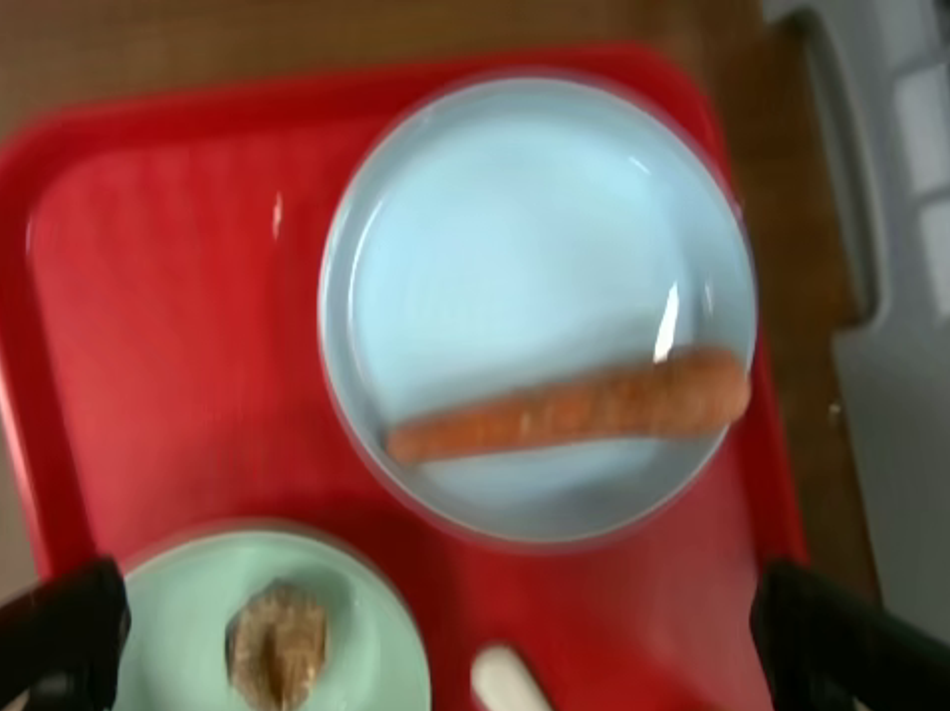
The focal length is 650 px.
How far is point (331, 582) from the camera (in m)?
0.228
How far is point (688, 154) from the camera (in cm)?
27.3
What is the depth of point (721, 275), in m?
0.282
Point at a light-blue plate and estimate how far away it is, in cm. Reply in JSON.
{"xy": [538, 255], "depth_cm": 27.5}
